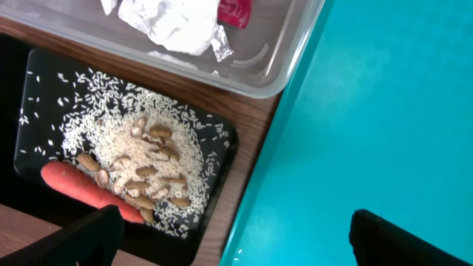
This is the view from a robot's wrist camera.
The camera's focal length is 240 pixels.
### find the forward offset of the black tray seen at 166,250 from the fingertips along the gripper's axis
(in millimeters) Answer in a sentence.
The black tray seen at 166,250 lies ahead of the gripper tips, along the gripper axis, by 130 millimeters.

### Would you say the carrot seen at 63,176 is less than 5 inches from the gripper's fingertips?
No.

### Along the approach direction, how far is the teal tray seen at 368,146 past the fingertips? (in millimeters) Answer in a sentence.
Measured along the approach axis, the fingertips are short of the teal tray seen at 368,146 by 157 millimeters.

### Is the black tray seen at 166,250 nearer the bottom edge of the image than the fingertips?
Yes.

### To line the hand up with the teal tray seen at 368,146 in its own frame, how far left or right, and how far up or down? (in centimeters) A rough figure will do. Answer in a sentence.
The alignment correction needed for the teal tray seen at 368,146 in the gripper's frame is 14 centimeters right and 5 centimeters down.

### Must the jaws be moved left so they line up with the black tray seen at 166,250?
Yes.

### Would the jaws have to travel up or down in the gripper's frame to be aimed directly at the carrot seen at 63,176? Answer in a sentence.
For pointing at the carrot seen at 63,176, the required vertical shift in the gripper's own frame is down.

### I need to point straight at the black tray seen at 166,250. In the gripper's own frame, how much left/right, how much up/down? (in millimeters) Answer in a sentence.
In the gripper's own frame, pointing the fingers straight at the black tray seen at 166,250 calls for a shift of 87 millimeters left and 186 millimeters down.

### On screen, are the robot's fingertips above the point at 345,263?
Yes.

